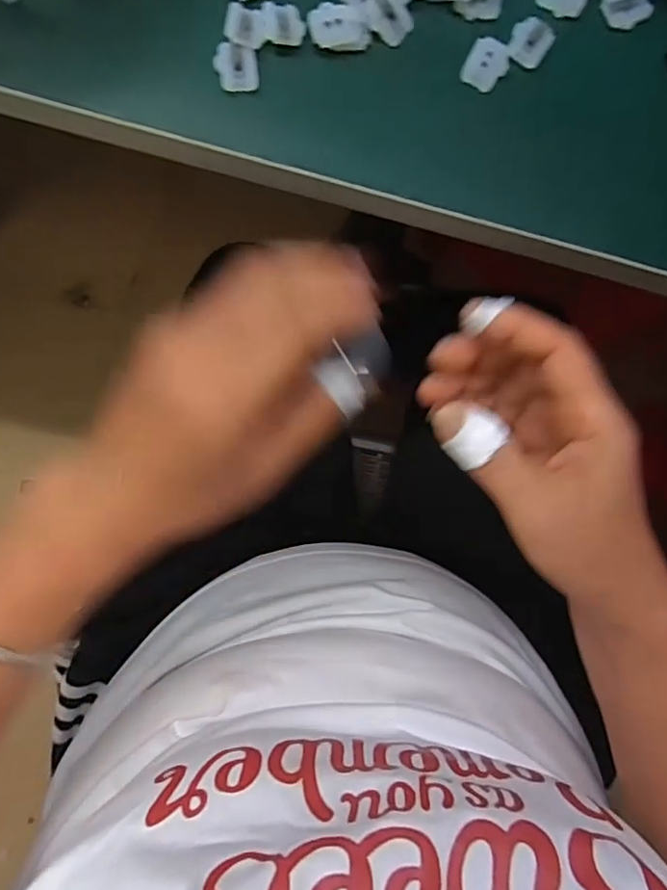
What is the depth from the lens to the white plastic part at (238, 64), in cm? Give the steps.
Opposite edges: (231, 42), (231, 93)
Physical size across the view: about 2.3 cm
Size in pixels = 93 - 42 = 51 px
Focal length: about 550 px
Depth = focal length * physical size / size in pixels = 550 * 2.3 / 51 = 24.8 cm
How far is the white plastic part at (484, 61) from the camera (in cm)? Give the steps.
Opposite edges: (499, 40), (474, 88)
Physical size across the view: about 2.5 cm
Size in pixels = sqrt((499 - 474)^2 + (88 - 40)^2) = 54 px
Depth = focal length * physical size / size in pixels = 550 * 2.5 / 54 = 25.5 cm
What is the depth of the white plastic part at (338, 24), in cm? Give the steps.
Opposite edges: (307, 27), (368, 27)
Physical size across the view: about 2.7 cm
Size in pixels = 368 - 307 = 61 px
Depth = focal length * physical size / size in pixels = 550 * 2.7 / 61 = 24.3 cm
